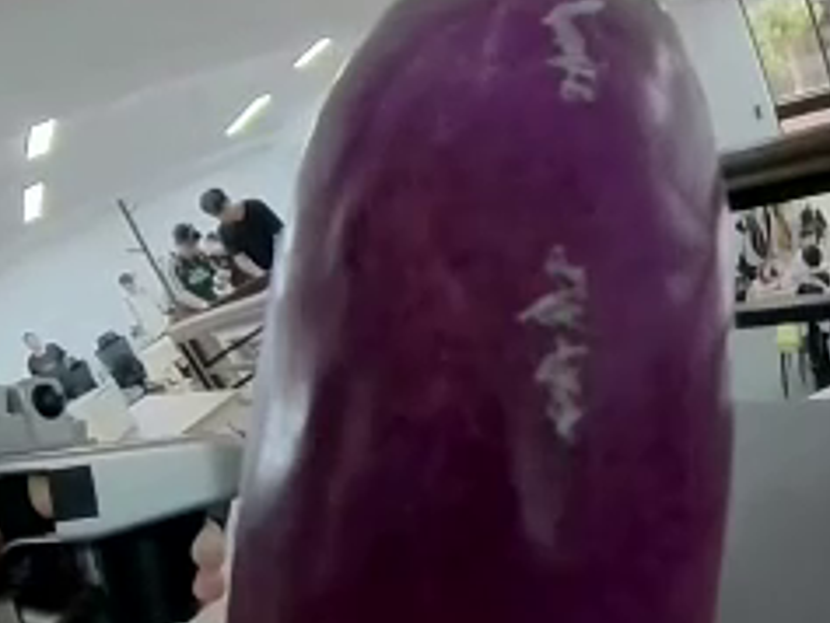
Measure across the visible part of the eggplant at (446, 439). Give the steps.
Physical size ≈ 6.0 cm
Endpoints: (256, 419), (730, 470)
Size in the image = sqrt((730 - 256)^2 + (470 - 419)^2) = 477 px
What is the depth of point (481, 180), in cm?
5.8
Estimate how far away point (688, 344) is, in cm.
6.2
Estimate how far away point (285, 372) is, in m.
0.063
